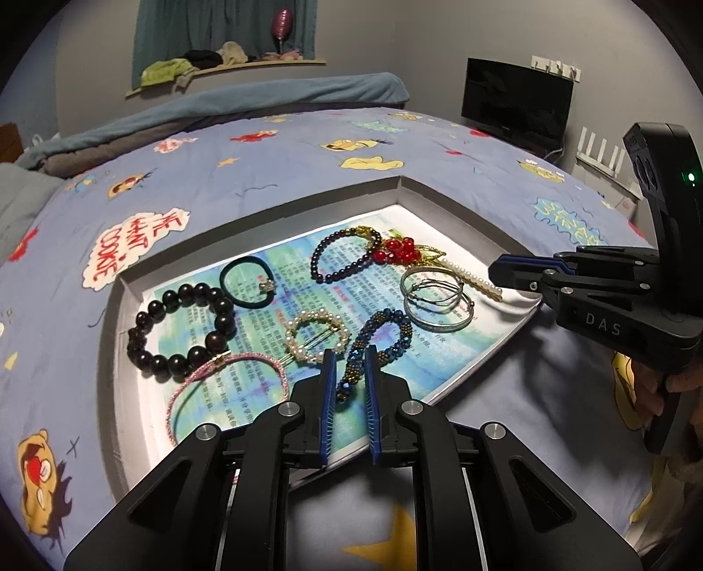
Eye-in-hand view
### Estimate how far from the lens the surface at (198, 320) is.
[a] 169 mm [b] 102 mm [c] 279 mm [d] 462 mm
a

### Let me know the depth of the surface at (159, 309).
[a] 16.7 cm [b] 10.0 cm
a

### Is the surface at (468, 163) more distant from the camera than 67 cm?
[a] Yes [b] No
b

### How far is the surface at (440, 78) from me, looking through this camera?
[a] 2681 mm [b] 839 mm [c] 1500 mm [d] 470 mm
c

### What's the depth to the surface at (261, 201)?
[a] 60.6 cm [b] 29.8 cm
b

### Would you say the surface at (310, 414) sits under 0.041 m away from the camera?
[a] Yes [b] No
b

